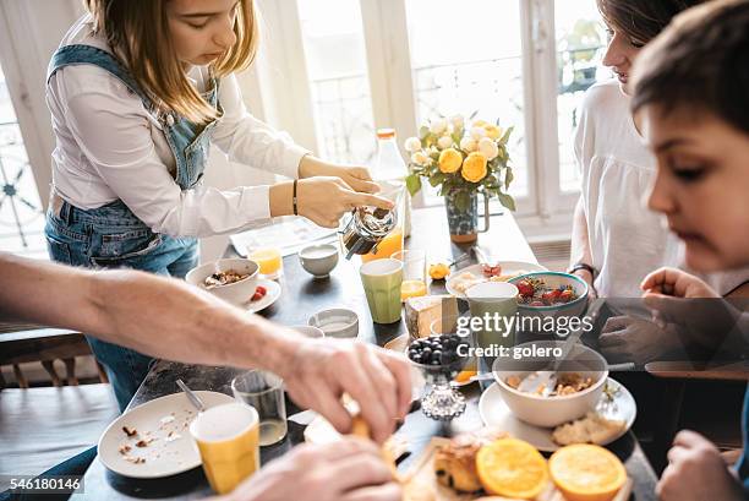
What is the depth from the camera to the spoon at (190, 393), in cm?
119.0
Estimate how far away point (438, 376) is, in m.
1.07
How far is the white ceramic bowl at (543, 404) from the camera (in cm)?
100.3
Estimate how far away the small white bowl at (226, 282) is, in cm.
160.7
